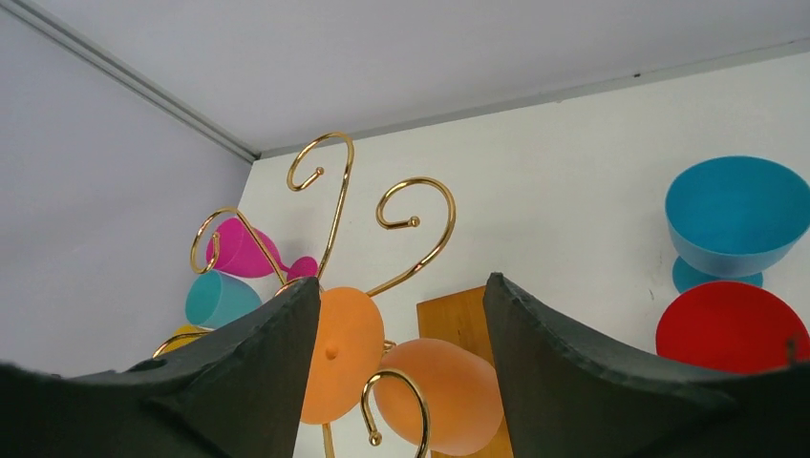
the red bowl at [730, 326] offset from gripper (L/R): right by 23.4 centimeters
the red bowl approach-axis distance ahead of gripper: 5.3 centimeters
